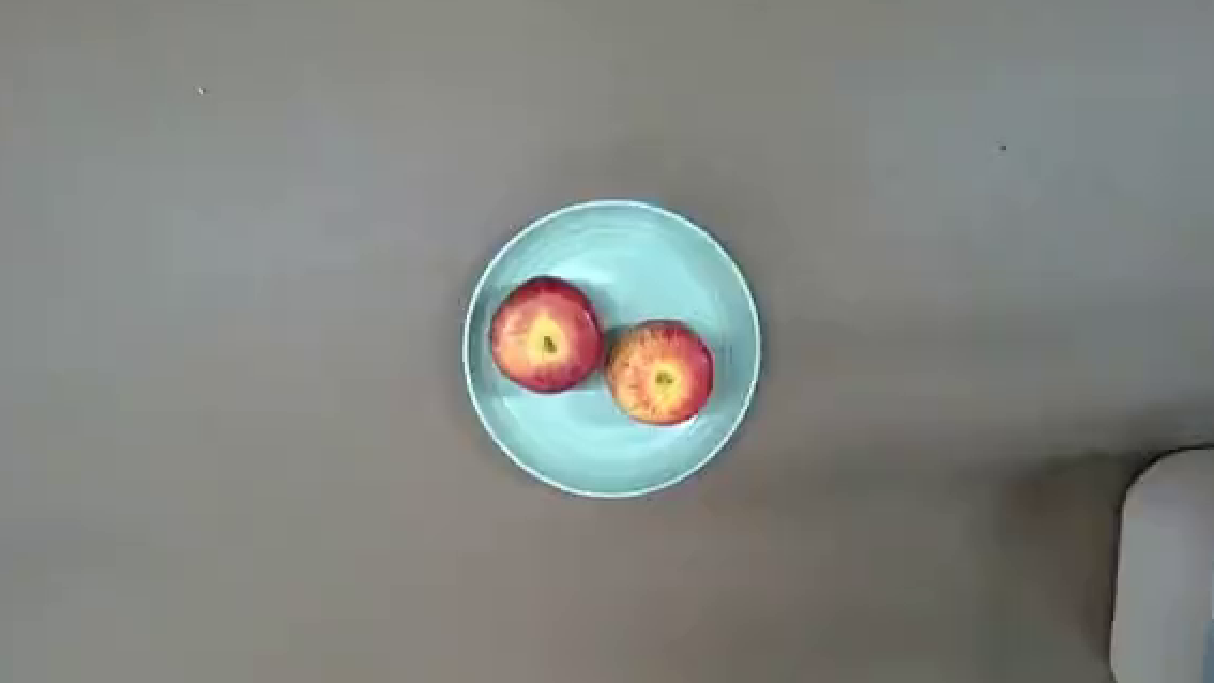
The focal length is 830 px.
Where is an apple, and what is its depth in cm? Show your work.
Location: (544, 330)
Opposite edges: (507, 297), (586, 376)
Size in pixels = sqrt((586 - 507)**2 + (376 - 297)**2) = 112 px
Actual size ~ 6.9 cm
Distance = focal length * actual size / size in pixels = 830 * 6.9 / 112 = 51.1 cm
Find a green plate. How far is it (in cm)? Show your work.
Location: (639, 257)
Opposite edges: (463, 348), (759, 348)
Size in pixels = 759 - 463 = 296 px
Actual size ~ 20.1 cm
Distance = focal length * actual size / size in pixels = 830 * 20.1 / 296 = 56.4 cm
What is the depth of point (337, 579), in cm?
62.8
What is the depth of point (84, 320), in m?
0.595
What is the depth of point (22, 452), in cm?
61.7
